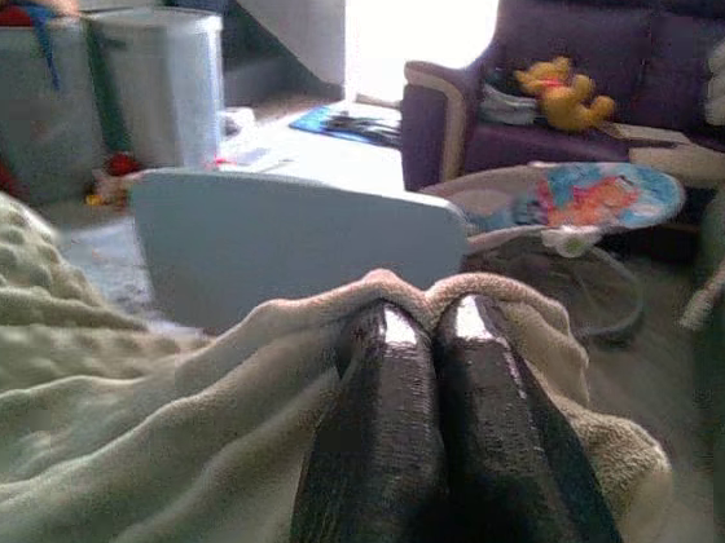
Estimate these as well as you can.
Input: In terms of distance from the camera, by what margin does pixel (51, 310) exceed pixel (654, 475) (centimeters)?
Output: About 14.6 cm
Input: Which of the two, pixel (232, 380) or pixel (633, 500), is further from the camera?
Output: Pixel (232, 380)
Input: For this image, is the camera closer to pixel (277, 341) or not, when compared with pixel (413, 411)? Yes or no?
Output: No
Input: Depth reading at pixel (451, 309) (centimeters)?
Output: About 9.6 cm
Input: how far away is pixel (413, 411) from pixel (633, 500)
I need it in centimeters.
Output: About 4.7 cm
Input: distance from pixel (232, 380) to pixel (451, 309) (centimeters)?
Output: About 4.7 cm
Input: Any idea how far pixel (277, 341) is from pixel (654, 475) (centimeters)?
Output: About 7.4 cm
